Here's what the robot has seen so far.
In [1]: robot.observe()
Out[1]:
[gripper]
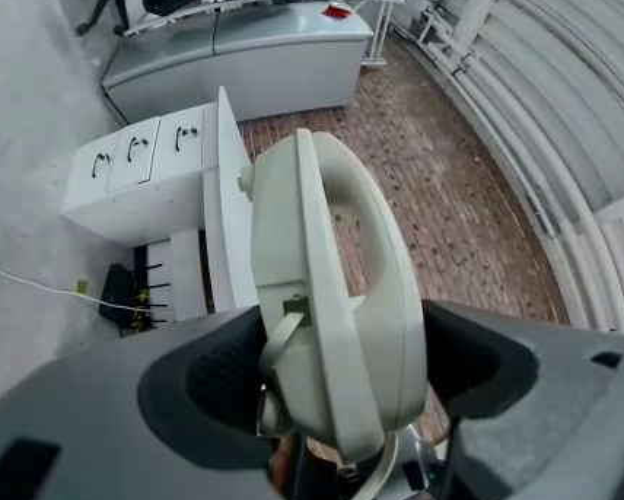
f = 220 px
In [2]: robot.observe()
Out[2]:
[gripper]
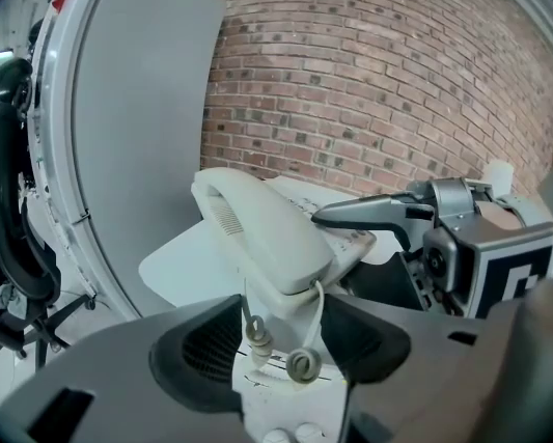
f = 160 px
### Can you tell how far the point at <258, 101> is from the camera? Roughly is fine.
approximately 531 millimeters

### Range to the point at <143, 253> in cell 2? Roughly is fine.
approximately 462 millimeters

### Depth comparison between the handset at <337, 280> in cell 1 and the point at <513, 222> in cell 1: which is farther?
the point at <513, 222> in cell 1

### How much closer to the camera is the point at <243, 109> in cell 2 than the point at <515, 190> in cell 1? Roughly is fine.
628 millimeters

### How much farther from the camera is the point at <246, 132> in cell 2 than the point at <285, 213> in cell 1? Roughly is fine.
498 millimeters

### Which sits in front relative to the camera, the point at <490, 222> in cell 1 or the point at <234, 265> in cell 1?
the point at <234, 265> in cell 1

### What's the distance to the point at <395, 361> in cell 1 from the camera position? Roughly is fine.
approximately 85 millimeters

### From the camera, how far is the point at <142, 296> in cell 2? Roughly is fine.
approximately 474 millimeters

